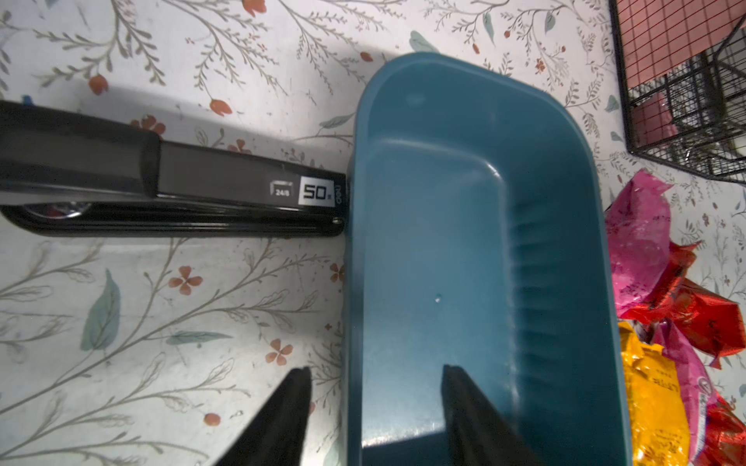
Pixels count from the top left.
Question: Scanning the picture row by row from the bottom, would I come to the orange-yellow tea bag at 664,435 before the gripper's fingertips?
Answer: Yes.

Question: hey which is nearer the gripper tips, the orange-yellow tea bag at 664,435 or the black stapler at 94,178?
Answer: The black stapler.

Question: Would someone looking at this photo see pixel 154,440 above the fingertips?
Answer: No.

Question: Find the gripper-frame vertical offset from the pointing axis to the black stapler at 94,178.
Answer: Up: 2.5 inches.

